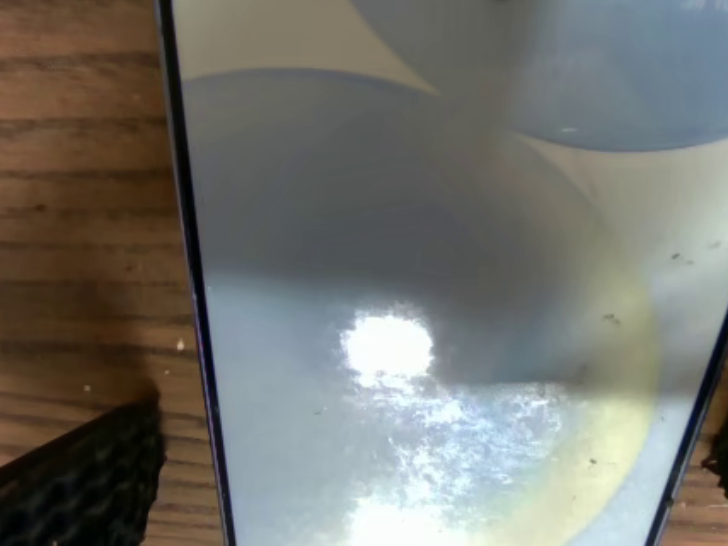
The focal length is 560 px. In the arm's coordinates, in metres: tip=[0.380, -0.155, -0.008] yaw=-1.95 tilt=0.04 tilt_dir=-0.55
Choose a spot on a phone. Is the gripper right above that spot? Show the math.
Phone: at (493, 113)
Where the gripper would land: (418, 436)
Gap right in the picture: about 0.008 m
Gap up in the picture: about 0.057 m
Picture right, in the arm's axes = (cos(yaw), sin(yaw)) = (cos(-1.95), sin(-1.95)) = (-0.370, -0.929)
Picture up, in the arm's axes = (-sin(yaw), cos(yaw)) = (0.929, -0.370)
Move = gap right * picture right + gap up * picture up = 0.008 * (-0.370, -0.929) + 0.057 * (0.929, -0.370) = (0.050, -0.029) m
New position = tip + move = (0.380, -0.155) + (0.050, -0.029) = (0.430, -0.184) m
Distance to move = sqrt(0.050^2 + (-0.029)^2) = 0.058 m
Lined up (within 0.02 m)? 0.058 >= 0.02, so no
